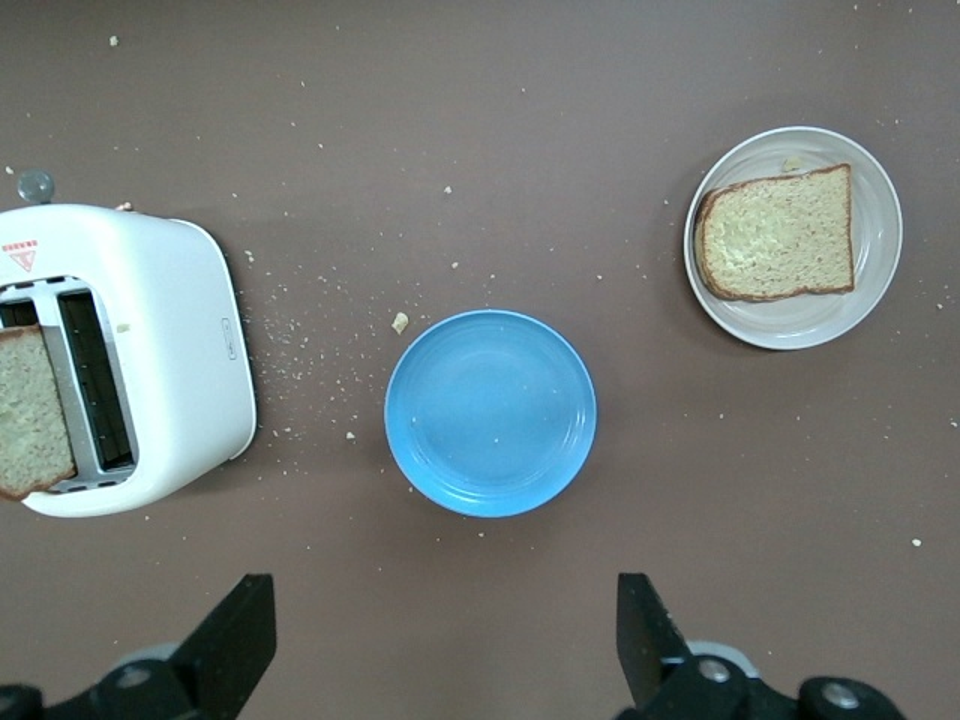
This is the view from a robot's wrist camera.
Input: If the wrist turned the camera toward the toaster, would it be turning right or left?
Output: Left
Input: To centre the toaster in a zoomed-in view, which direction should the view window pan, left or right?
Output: Left
